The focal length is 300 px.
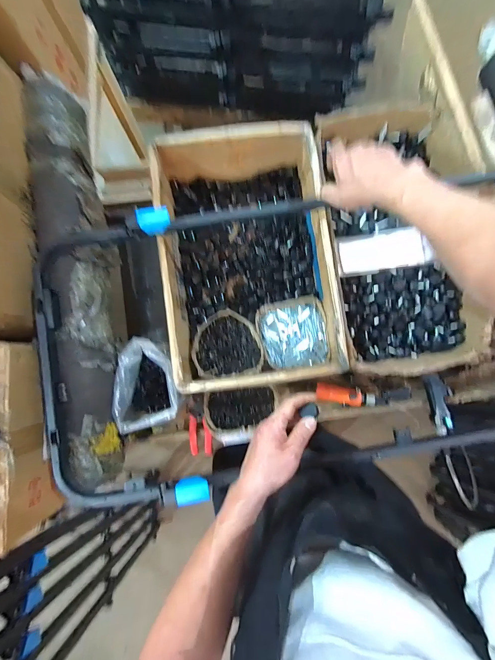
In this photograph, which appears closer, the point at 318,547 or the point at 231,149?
the point at 318,547

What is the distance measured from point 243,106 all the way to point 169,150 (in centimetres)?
96.6

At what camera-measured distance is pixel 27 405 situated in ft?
1.762

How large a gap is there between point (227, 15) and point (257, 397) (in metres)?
1.241

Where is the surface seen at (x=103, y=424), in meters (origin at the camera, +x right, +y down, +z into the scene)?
(-0.285, 0.187, 0.590)

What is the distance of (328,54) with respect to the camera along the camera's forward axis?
42.62 inches

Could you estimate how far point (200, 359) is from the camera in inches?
27.01

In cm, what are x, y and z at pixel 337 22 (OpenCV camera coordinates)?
(30.3, -103.0, 99.2)

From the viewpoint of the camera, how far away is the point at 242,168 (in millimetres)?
735

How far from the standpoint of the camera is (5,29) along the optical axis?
21.78 inches

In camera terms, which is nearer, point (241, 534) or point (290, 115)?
point (241, 534)

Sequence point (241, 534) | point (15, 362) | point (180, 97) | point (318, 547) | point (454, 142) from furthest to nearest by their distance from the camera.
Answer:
point (180, 97)
point (454, 142)
point (15, 362)
point (241, 534)
point (318, 547)

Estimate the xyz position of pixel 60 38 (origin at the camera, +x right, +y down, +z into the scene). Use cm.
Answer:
(-43.6, -67.9, 69.7)

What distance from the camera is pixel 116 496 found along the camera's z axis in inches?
20.53

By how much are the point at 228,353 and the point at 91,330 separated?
0.945 ft

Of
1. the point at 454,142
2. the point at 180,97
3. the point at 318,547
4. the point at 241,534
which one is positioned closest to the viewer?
the point at 318,547

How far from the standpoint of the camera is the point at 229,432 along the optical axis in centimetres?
70.3

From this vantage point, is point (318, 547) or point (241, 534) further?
point (241, 534)

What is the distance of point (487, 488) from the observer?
3.909 feet

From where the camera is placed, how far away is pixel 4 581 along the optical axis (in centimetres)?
51.9

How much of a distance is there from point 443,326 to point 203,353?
0.580 metres

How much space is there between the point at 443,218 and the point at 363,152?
171 millimetres

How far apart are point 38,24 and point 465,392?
1.300 meters
